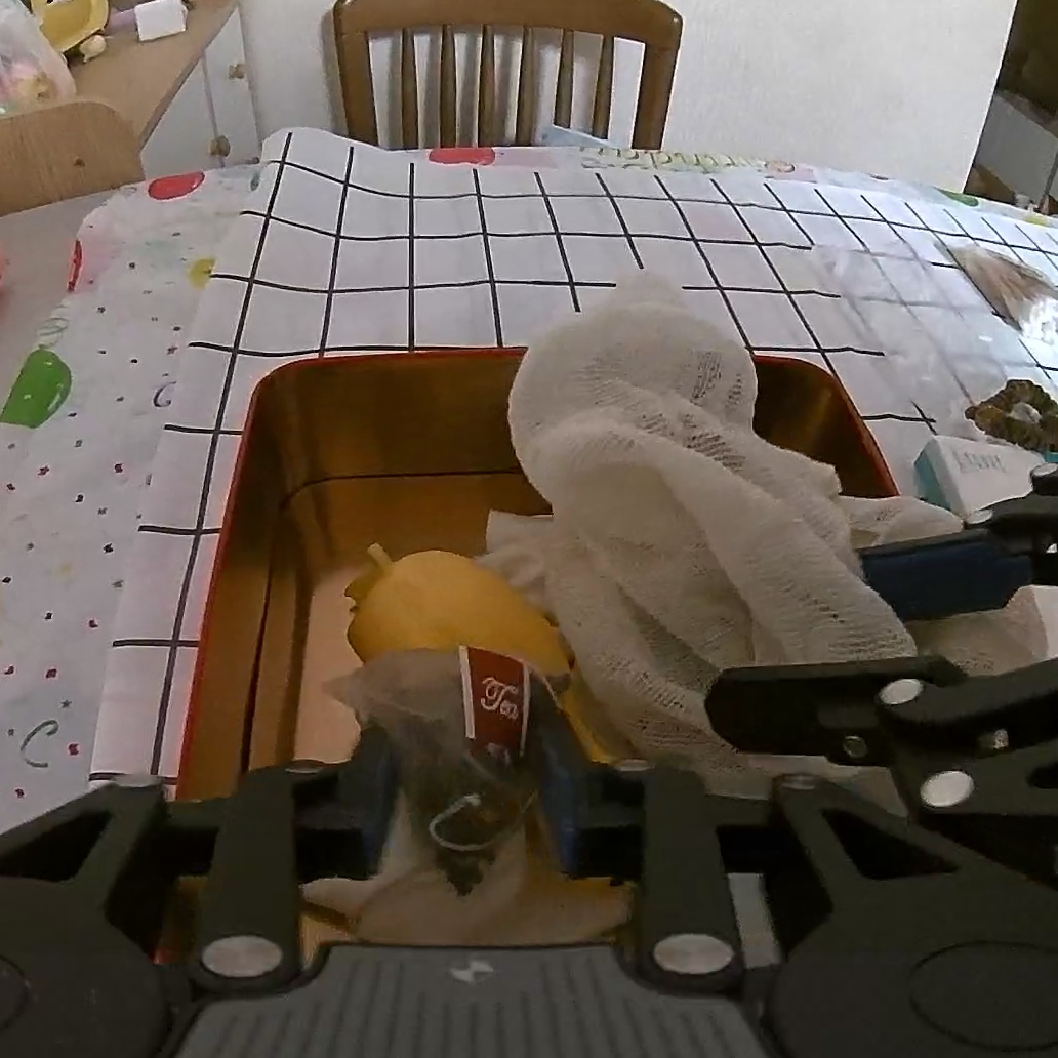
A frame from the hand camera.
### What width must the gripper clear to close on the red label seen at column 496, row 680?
approx. 0.012m

